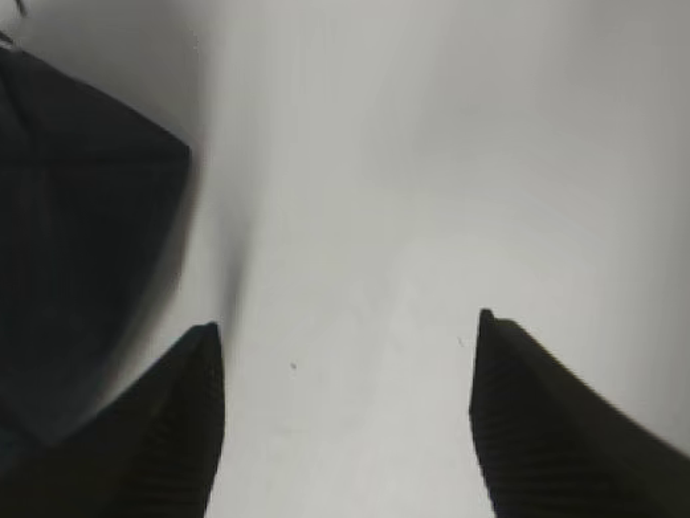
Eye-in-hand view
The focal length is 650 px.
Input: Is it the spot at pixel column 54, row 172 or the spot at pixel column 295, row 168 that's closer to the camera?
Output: the spot at pixel column 54, row 172
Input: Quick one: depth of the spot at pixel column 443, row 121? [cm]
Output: 25.9 cm
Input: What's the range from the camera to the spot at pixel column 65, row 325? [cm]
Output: 25.0 cm
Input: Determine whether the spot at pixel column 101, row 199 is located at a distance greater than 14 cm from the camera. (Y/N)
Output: Y
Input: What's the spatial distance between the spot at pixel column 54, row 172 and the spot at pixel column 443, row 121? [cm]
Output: 14.9 cm
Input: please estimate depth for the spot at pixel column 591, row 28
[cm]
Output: 24.2 cm
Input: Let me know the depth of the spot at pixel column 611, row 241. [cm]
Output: 24.9 cm
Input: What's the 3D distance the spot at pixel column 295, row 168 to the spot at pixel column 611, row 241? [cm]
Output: 13.0 cm
